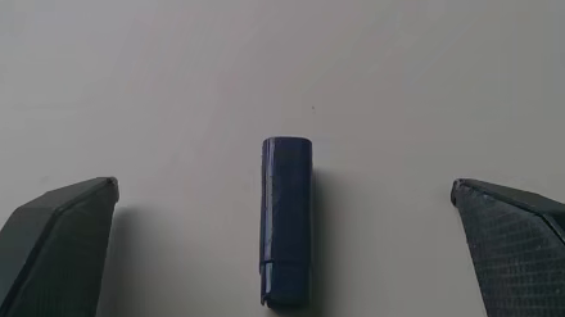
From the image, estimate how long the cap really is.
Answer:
3.4 cm
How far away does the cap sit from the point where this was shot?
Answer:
9.6 cm
